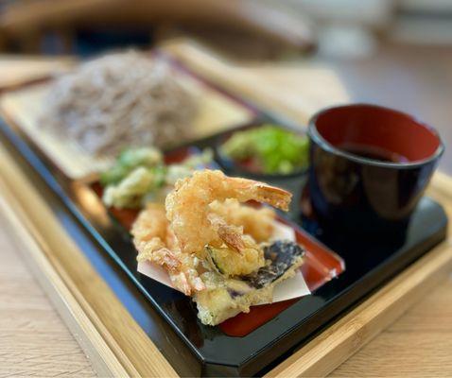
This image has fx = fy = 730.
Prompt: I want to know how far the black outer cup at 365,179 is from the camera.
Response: 493 millimeters.

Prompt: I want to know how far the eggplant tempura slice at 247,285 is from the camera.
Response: 449 millimeters.

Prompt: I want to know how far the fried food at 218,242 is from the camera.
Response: 447 millimeters.

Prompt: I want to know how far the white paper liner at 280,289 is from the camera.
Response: 467 millimeters.

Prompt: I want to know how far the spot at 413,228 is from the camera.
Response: 531 millimeters.

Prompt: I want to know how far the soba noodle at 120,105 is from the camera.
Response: 679 millimeters.

